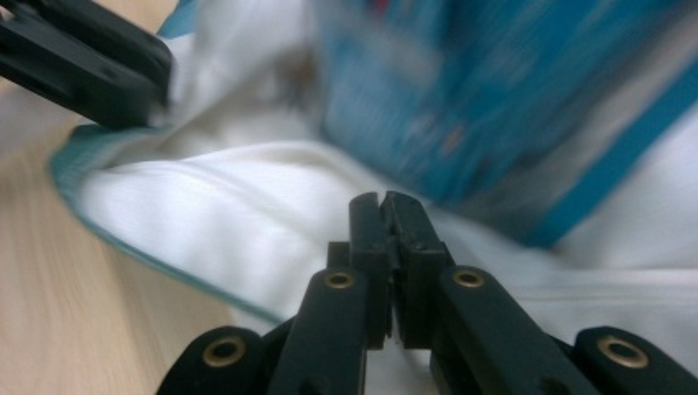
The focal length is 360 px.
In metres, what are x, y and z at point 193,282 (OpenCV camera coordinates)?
(-0.063, 0.035, 0.145)

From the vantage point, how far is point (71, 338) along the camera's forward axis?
0.472 ft

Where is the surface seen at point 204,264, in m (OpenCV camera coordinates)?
(-0.054, 0.025, 0.134)

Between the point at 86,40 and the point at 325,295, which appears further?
the point at 86,40

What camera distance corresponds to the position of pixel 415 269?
0.07 m

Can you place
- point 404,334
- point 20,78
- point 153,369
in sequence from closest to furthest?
1. point 404,334
2. point 20,78
3. point 153,369

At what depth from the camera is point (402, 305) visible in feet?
0.25

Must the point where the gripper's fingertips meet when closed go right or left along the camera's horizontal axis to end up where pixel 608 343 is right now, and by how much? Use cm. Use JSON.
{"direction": "right", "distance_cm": 3.2}

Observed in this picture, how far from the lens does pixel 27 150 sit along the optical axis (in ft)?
0.65

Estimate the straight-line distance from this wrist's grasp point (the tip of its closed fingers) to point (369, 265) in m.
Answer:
0.04

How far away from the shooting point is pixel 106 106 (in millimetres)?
101

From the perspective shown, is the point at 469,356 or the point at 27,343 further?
the point at 27,343

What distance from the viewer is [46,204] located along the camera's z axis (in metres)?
0.18

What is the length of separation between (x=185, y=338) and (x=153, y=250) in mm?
37

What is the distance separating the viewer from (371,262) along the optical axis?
74 mm

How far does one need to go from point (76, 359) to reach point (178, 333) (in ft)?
0.13

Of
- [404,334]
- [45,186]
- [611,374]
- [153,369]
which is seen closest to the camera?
[611,374]

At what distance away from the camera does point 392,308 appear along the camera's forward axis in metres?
0.08

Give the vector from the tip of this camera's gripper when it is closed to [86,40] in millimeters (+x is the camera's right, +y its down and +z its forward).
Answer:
(-93, -57, 2)

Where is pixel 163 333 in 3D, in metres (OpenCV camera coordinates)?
(-0.074, 0.055, 0.143)

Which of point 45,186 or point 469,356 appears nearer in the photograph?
point 469,356

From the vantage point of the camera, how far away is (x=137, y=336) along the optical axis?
14.3 cm

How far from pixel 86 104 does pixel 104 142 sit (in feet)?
0.12

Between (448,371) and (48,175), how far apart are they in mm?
221

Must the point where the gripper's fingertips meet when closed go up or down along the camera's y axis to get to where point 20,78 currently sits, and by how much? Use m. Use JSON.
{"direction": "up", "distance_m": 0.042}

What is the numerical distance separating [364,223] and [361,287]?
2.2cm
